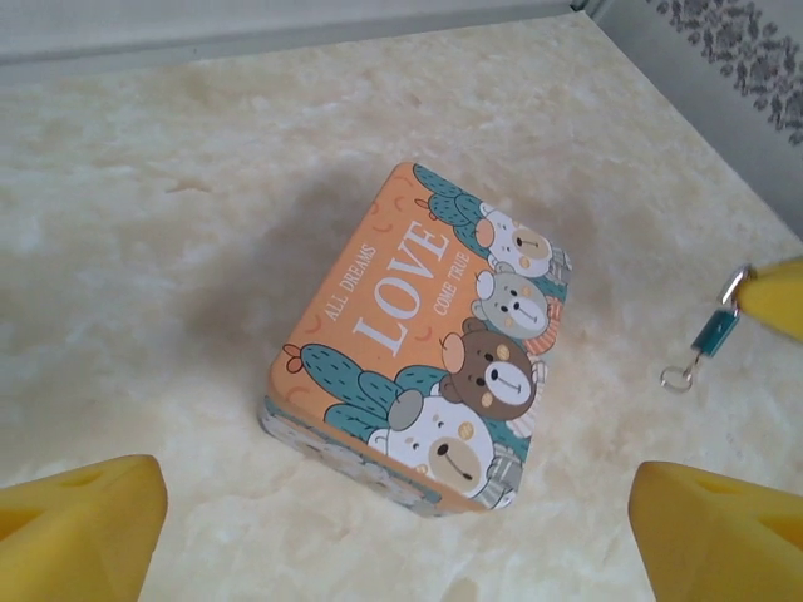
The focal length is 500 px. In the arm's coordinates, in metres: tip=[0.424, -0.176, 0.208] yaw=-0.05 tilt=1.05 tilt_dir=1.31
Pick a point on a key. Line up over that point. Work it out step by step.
Key: pixel (730, 286)
Spot straight below the gripper: (266, 561)
Offset right in the image ≈ 0.199 m
Offset up in the image ≈ 0.122 m
Image right, in the arm's axes = (cos(yaw), sin(yaw)) = (cos(-0.05), sin(-0.05)) = (0.999, -0.050)
Image up, in the arm's axes = (-sin(yaw), cos(yaw)) = (0.050, 0.999)
Move = offset right · image right + offset up · image up = 0.199 · (0.999, -0.050) + 0.122 · (0.050, 0.999) = (0.205, 0.112) m
New position = tip + move = (0.424, -0.176) + (0.205, 0.112) = (0.629, -0.064) m
Length of the move = √(0.205² + 0.112²) = 0.234 m
Lined up before the move (within 0.02 m)? 0.234 ≥ 0.02, so no
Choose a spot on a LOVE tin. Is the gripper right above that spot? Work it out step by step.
LOVE tin: pixel (414, 340)
Spot straight below the gripper: (266, 561)
Offset right in the image ≈ 0.050 m
Offset up in the image ≈ 0.097 m
Image right, in the arm's axes = (cos(yaw), sin(yaw)) = (cos(-0.05), sin(-0.05)) = (0.999, -0.050)
Image up, in the arm's axes = (-sin(yaw), cos(yaw)) = (0.050, 0.999)
Move = offset right · image right + offset up · image up = 0.050 · (0.999, -0.050) + 0.097 · (0.050, 0.999) = (0.055, 0.094) m
New position = tip + move = (0.424, -0.176) + (0.055, 0.094) = (0.479, -0.082) m
Length of the move = √(0.055² + 0.094²) = 0.109 m
Lined up (within 0.02 m)? 0.109 ≥ 0.02, so no
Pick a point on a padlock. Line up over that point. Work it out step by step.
Padlock: pixel (715, 329)
Spot straight below the gripper: (266, 561)
Offset right in the image ≈ 0.197 m
Offset up in the image ≈ 0.105 m
Image right, in the arm's axes = (cos(yaw), sin(yaw)) = (cos(-0.05), sin(-0.05)) = (0.999, -0.050)
Image up, in the arm's axes = (-sin(yaw), cos(yaw)) = (0.050, 0.999)
Move = offset right · image right + offset up · image up = 0.197 · (0.999, -0.050) + 0.105 · (0.050, 0.999) = (0.202, 0.095) m
New position = tip + move = (0.424, -0.176) + (0.202, 0.095) = (0.626, -0.081) m
Length of the move = √(0.202² + 0.095²) = 0.223 m
Lined up before the move (within 0.02 m)? 0.223 ≥ 0.02, so no
